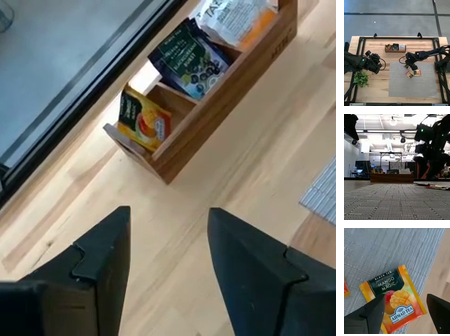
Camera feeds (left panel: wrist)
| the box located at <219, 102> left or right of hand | Right |
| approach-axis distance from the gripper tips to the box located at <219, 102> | 23.8 cm |
